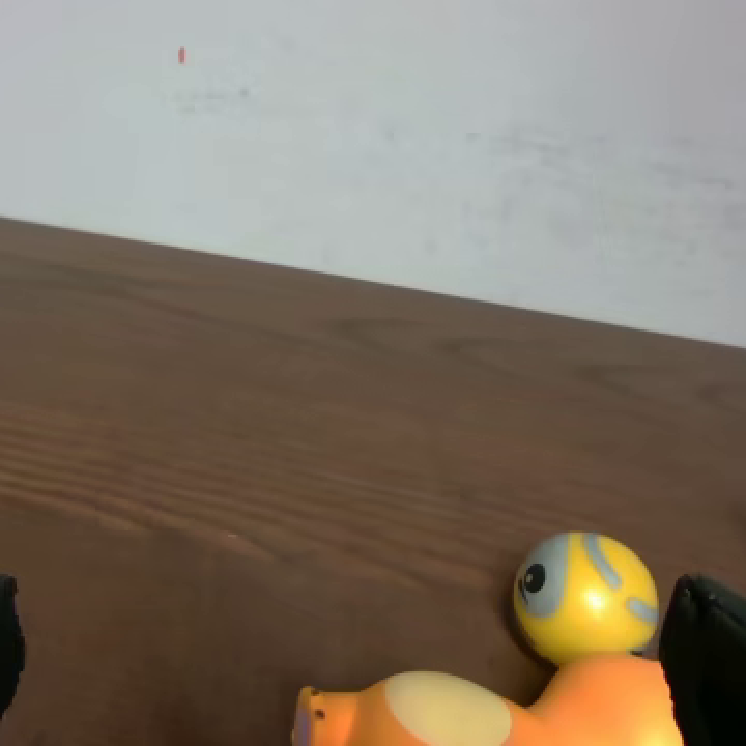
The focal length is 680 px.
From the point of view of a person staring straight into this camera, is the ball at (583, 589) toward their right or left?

left

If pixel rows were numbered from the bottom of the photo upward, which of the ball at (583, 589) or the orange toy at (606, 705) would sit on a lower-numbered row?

the orange toy

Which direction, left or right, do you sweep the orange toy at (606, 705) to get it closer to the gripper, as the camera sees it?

left

